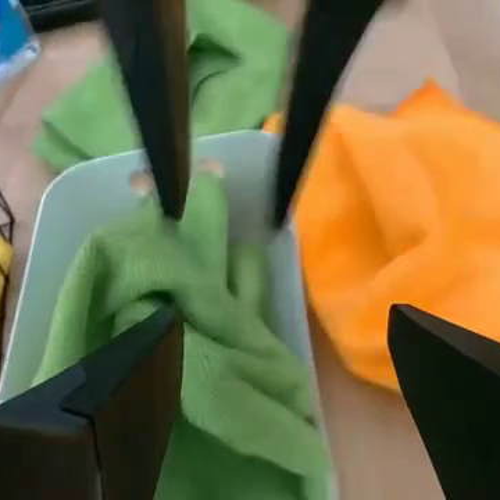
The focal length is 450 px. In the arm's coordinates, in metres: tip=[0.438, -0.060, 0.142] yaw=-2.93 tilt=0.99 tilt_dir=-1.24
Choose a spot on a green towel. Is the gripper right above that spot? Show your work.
Green towel: at (200, 320)
Going straight down, the gripper lands at: (310, 425)
Offset right in the image ≈ -0.041 m
Offset up in the image ≈ 0.038 m
Image right, in the arm's axes = (cos(yaw), sin(yaw)) = (cos(-2.93), sin(-2.93)) = (-0.978, -0.210)
Image up, in the arm's axes = (-sin(yaw), cos(yaw)) = (0.210, -0.978)
Move = offset right × image right + offset up × image up = -0.041 × (-0.978, -0.210) + 0.038 × (0.210, -0.978) = (0.048, -0.029) m
Target = tip + move = (0.438, -0.060) + (0.048, -0.029) = (0.486, -0.089) m
Distance to move = √(0.048² + (-0.029)²) = 0.056 m
Lined up (within 0.02 m)? 0.056 ≥ 0.02, so no
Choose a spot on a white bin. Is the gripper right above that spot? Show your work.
White bin: at (68, 209)
Going straight down, the gripper lands at: (310, 425)
Offset right in the image ≈ -0.129 m
Offset up in the image ≈ 0.127 m
Image right, in the arm's axes = (cos(yaw), sin(yaw)) = (cos(-2.93), sin(-2.93)) = (-0.978, -0.210)
Image up, in the arm's axes = (-sin(yaw), cos(yaw)) = (0.210, -0.978)
Move = offset right × image right + offset up × image up = -0.129 × (-0.978, -0.210) + 0.127 × (0.210, -0.978) = (0.153, -0.097) m
Target = tip + move = (0.438, -0.060) + (0.153, -0.097) = (0.591, -0.157) m
Distance to move = √(0.153² + (-0.097)²) = 0.181 m
Lined up (within 0.02 m)? 0.181 ≥ 0.02, so no
